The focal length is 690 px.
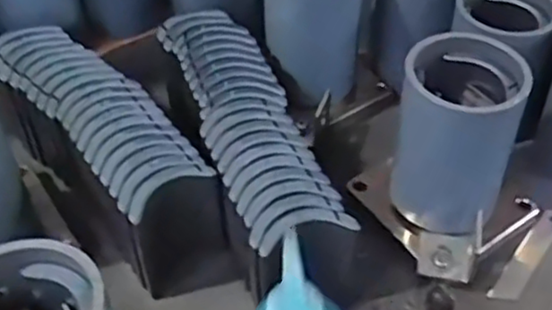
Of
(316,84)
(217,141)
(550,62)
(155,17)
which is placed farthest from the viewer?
(155,17)

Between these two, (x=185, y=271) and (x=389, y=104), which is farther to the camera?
(x=389, y=104)

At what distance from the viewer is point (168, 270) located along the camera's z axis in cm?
48.4

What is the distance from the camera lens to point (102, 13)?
0.664 metres

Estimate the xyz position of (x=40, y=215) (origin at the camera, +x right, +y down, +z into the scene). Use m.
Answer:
(-0.179, 0.046, 0.542)

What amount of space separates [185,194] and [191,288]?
7.5 cm

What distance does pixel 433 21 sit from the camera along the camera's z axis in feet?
1.825

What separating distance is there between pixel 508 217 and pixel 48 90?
35.9cm

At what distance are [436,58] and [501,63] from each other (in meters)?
0.044

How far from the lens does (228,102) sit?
1.650 feet

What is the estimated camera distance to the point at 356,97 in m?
0.616

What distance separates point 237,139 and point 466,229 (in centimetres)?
18.1

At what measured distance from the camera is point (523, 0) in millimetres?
552

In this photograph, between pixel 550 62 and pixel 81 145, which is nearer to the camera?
pixel 81 145

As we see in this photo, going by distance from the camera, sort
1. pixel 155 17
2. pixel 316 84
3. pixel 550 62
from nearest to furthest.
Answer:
pixel 550 62 → pixel 316 84 → pixel 155 17

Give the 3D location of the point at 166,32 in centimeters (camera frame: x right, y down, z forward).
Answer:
(-8.9, -9.9, 56.1)

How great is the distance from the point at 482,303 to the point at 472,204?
8.0cm

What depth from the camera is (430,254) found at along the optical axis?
496mm

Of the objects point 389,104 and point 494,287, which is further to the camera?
point 389,104

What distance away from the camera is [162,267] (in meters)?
0.477

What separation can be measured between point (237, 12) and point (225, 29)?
0.085 metres

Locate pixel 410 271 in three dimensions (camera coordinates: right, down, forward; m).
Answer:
(0.097, 0.083, 0.495)

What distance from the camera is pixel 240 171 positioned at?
449 mm
